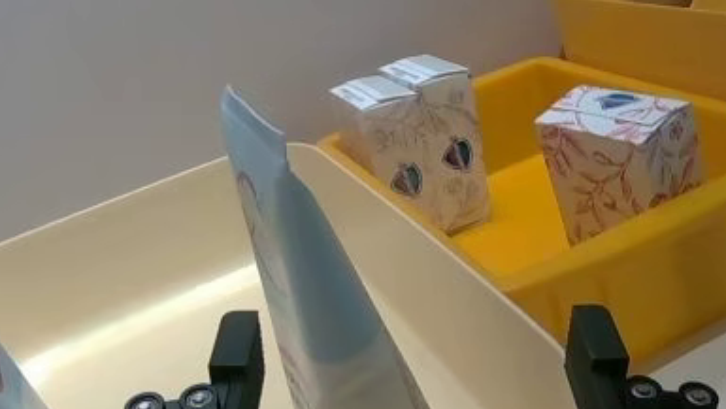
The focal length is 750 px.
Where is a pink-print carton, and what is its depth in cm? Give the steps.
Location: (621, 149)
Endpoints: (550, 173), (696, 129)
Size in pixels = sqrt((696 - 550)^2 + (173 - 129)^2) = 152 px
Real size ≈ 6.6 cm
Distance from the camera = focal length * real size / size in pixels = 750 * 6.6 / 152 = 32.6 cm
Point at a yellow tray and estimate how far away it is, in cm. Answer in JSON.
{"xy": [687, 262], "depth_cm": 31.2}
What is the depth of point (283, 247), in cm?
18.1
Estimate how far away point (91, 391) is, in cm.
41.8
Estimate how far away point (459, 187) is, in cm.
45.4
